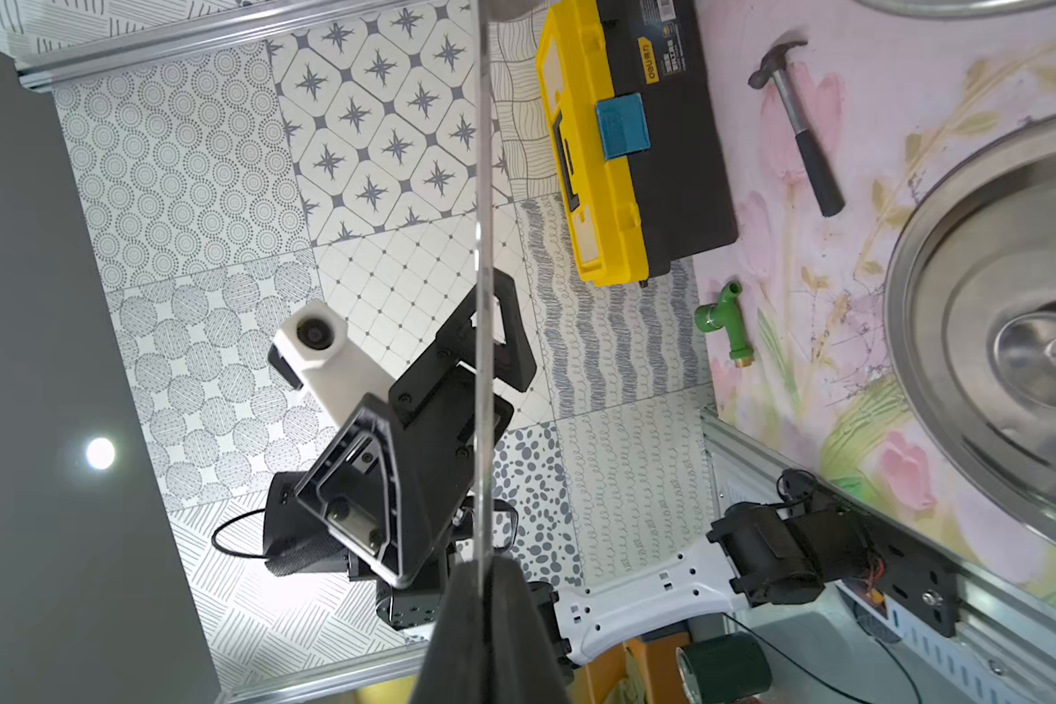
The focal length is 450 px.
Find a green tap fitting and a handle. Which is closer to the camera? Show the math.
Green tap fitting: at (714, 316), depth ≈ 64.0 cm
Handle: at (826, 190), depth ≈ 42.8 cm
Comparison: 42.8 < 64.0
Closer to the camera: handle
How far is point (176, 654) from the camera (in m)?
0.732
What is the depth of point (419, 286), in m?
0.757
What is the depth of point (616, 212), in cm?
57.2
